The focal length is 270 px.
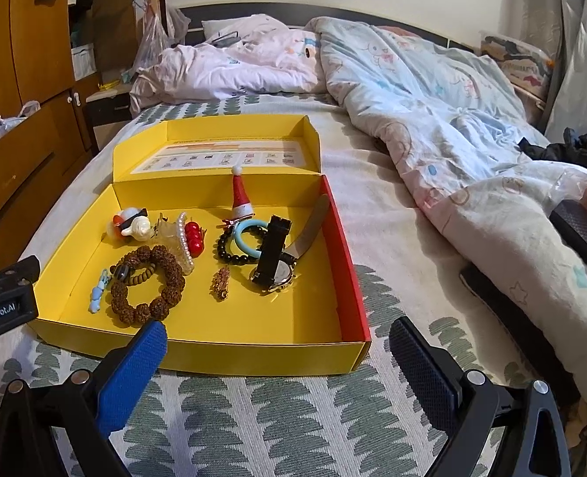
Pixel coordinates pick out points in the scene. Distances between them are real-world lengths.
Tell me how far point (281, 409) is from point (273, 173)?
0.290 metres

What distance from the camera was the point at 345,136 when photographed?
0.618 m

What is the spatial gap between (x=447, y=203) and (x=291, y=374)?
1.023 feet

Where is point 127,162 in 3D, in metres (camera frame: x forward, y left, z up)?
(0.390, 0.281, 0.132)

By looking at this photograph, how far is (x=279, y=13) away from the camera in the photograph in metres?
1.193

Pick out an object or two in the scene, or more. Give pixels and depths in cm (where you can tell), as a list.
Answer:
- wristwatch (275, 260): 25.8 cm
- blue clip (98, 295): 24.1 cm
- brown bead bracelet (160, 286)
- rumpled quilt (459, 137): 45.7 cm
- leaf-patterned cover (283, 444): 16.9 cm
- blue ring (239, 238)

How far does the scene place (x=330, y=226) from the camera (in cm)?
30.9

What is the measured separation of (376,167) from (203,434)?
1.620ft

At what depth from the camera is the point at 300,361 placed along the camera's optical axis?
18.7 centimetres

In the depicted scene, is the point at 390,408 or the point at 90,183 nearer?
the point at 390,408

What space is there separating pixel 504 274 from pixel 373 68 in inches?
36.85

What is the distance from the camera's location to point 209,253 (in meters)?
0.309

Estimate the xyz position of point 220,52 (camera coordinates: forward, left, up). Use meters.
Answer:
(0.822, 0.261, 0.702)

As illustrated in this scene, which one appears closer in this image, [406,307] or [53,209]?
[406,307]

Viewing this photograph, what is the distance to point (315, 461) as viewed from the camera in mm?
160

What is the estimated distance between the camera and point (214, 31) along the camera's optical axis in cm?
104.2

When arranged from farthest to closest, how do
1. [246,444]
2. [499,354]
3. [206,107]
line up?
[206,107] > [499,354] > [246,444]

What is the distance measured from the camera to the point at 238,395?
0.195 m
